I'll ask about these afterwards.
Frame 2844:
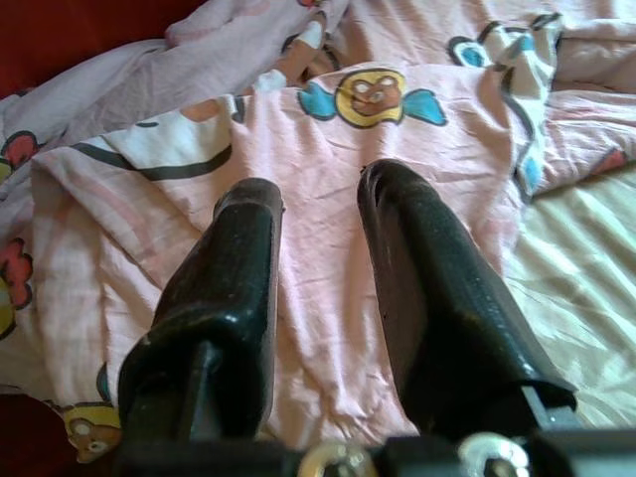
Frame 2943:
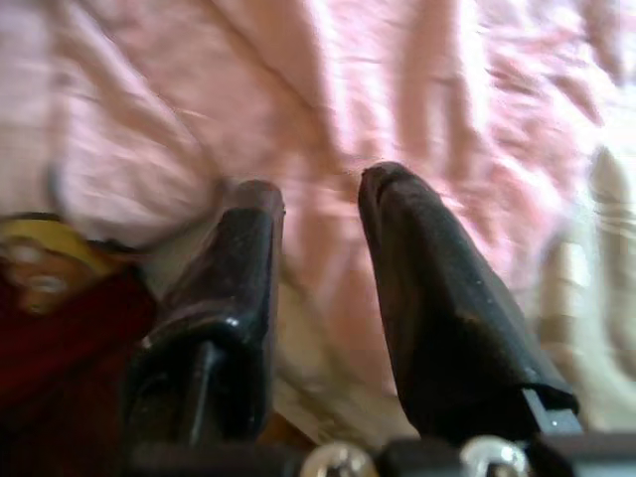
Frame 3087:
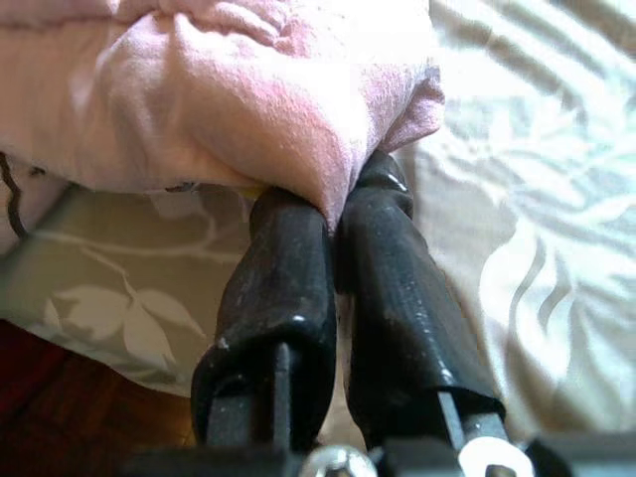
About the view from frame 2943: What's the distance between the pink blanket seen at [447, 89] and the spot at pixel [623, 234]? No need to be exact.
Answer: 12 cm
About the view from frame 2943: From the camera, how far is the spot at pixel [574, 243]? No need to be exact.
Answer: 20 cm
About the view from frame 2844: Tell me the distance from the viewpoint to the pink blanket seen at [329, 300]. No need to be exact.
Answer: 29 cm
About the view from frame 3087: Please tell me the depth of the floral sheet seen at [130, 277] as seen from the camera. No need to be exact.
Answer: 21 cm
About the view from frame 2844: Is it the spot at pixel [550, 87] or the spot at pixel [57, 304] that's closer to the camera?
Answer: the spot at pixel [57, 304]
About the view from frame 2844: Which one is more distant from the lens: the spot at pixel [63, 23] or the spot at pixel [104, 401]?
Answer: the spot at pixel [63, 23]
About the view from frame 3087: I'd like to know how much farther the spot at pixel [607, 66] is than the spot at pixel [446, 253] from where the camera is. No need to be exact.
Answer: 4 cm
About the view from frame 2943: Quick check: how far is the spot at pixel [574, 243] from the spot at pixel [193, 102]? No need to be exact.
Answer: 21 cm
